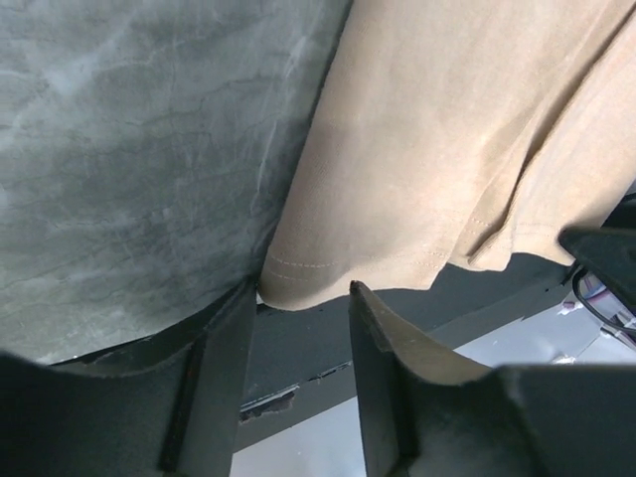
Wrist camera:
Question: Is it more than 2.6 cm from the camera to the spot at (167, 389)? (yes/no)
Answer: Yes.

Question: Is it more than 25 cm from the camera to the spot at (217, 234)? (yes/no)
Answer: No.

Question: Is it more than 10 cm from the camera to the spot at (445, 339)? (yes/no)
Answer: Yes.

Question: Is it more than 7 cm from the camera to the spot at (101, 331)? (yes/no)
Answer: Yes.

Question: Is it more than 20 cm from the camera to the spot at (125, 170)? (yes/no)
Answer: No.

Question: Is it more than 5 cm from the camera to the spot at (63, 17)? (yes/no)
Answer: Yes.

